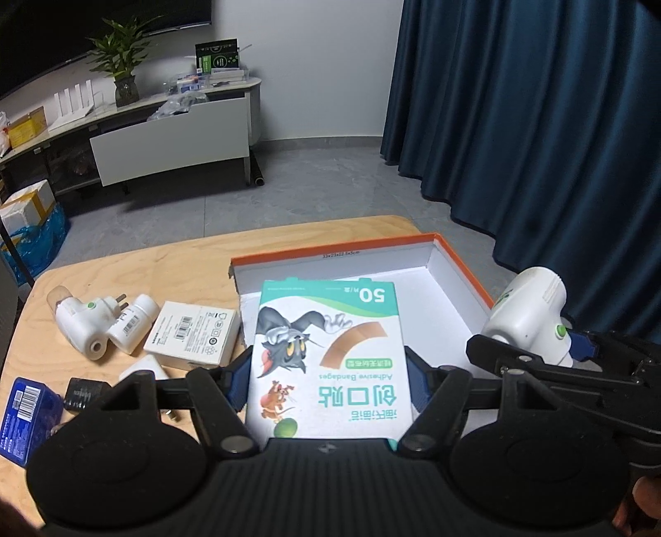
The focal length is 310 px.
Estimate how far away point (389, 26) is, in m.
1.106
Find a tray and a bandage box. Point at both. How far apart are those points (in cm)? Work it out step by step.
Tray: at (459, 284), depth ≈ 30.8 cm
Bandage box: at (330, 364), depth ≈ 11.4 cm
Difference across the image ≈ 13.7 cm
Depth difference = 30.8 - 11.4 = 19.4 cm
Straight-line distance = sqrt(difference across the image^2 + depth difference^2) = sqrt(13.7^2 + 19.4^2) = 23.7 cm
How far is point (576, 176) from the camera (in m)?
0.637
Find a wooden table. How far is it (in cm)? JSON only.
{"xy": [165, 264], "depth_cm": 34.0}
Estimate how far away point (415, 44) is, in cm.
105.8
